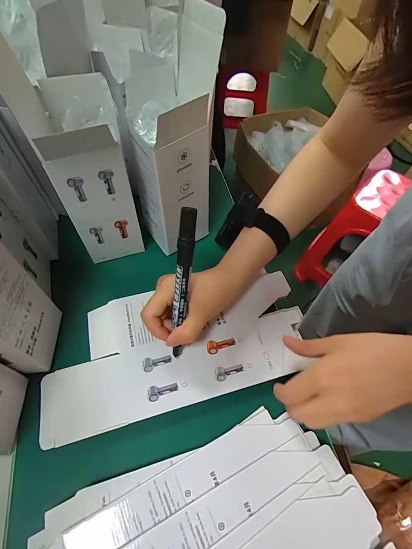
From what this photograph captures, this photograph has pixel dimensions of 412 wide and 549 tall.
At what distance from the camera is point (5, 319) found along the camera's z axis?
239 millimetres

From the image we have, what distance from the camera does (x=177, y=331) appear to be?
0.28 metres

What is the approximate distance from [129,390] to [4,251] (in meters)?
0.17

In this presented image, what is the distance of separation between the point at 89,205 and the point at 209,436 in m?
0.27

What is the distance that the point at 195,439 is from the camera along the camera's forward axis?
0.28 metres

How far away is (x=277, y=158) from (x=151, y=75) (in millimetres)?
1061

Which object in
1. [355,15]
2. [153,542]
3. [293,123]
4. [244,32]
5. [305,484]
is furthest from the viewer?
[355,15]

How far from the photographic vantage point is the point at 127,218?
343 mm

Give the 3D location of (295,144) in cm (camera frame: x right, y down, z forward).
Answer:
(39.8, -57.6, 126.2)

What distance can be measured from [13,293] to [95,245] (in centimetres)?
12.1

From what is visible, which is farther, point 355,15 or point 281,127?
point 355,15

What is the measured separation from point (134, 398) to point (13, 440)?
116 millimetres

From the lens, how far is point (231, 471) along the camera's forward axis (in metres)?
0.25

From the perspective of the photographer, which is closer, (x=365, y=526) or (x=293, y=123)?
(x=365, y=526)

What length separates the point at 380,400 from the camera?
8.73 inches

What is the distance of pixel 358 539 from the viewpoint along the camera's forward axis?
0.742ft

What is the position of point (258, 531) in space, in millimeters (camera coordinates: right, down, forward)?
(41, 200, 221)

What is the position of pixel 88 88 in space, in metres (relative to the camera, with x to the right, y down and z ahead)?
(-0.115, -0.181, 0.277)

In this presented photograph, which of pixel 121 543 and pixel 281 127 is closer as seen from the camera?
pixel 121 543

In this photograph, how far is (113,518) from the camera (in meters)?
0.23

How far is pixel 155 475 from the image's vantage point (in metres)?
0.24

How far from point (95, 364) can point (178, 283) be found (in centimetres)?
13.3

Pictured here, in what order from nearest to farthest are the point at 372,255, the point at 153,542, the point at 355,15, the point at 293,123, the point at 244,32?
the point at 153,542
the point at 372,255
the point at 244,32
the point at 293,123
the point at 355,15
